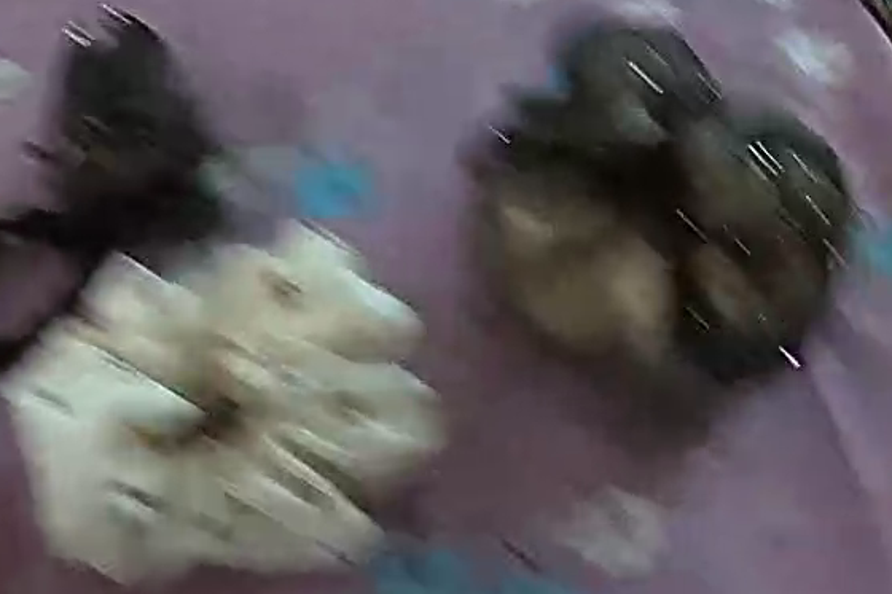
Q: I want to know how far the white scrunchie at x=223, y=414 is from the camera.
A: approx. 20.0 cm
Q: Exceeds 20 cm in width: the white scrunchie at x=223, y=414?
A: no
